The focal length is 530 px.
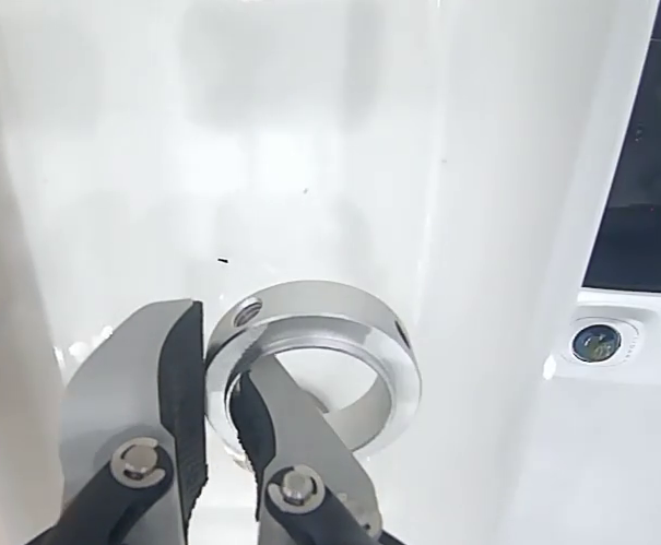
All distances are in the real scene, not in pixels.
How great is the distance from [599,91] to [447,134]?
91 millimetres

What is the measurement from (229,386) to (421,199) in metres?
0.127

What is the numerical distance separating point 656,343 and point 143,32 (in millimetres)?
668

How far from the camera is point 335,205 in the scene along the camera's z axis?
8.67 inches

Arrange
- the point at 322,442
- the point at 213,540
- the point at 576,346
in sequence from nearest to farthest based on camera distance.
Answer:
the point at 322,442 → the point at 213,540 → the point at 576,346

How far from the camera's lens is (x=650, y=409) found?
854 mm

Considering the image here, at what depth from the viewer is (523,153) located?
0.219 meters

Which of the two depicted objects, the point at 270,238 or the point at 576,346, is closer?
the point at 270,238

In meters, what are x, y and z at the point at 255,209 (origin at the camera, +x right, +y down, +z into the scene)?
(-0.031, -0.026, 0.218)

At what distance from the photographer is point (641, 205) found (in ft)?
2.106

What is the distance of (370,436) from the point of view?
0.441ft

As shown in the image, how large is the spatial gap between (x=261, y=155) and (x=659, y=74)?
536 millimetres

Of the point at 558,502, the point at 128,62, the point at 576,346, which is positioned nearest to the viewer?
the point at 128,62

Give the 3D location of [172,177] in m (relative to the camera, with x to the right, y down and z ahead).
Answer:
(-0.063, -0.039, 0.209)

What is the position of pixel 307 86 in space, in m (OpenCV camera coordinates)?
(-0.009, -0.067, 0.203)

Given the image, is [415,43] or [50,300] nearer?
[415,43]

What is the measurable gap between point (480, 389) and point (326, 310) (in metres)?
0.165

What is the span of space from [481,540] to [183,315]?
264 millimetres

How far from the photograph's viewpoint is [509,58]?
0.675ft

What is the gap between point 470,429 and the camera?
269 mm

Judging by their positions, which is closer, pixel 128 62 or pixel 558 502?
pixel 128 62

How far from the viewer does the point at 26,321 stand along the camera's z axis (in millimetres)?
222

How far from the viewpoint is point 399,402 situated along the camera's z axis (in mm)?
130
